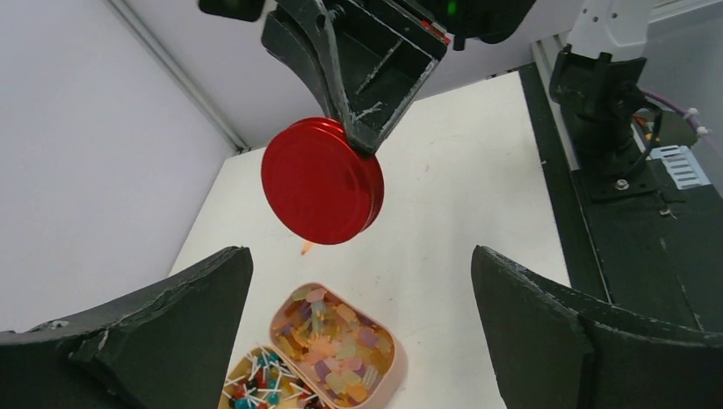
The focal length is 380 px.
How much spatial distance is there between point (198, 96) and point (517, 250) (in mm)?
765

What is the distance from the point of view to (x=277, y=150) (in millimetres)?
191

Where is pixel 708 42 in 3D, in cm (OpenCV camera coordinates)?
(51.4, -24.0, 55.9)

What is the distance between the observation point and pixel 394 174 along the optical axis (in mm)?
666

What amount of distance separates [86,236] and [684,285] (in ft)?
2.698

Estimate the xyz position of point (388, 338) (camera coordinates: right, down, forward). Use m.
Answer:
(0.032, 0.155, 0.438)

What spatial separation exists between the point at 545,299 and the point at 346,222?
0.111 meters

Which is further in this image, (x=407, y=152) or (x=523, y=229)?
(x=407, y=152)

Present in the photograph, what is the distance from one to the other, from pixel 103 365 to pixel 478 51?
0.794m

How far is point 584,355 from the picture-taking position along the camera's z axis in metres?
0.072

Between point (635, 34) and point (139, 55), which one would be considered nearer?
point (635, 34)

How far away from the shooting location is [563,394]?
0.262 feet

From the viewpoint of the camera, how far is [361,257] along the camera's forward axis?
0.576m

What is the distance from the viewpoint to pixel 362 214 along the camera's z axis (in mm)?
182

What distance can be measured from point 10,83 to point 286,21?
58.6 centimetres

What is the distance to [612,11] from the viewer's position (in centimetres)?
38.8

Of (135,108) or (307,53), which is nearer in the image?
(307,53)

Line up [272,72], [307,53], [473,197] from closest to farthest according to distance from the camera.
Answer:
1. [307,53]
2. [473,197]
3. [272,72]

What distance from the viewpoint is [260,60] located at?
80.9 centimetres

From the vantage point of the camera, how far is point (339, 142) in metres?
0.174

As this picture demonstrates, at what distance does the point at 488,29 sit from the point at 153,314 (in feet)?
0.974

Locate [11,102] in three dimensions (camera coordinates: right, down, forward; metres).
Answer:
(-0.517, -0.151, 0.561)

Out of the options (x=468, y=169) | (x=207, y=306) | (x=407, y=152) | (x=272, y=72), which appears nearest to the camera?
(x=207, y=306)
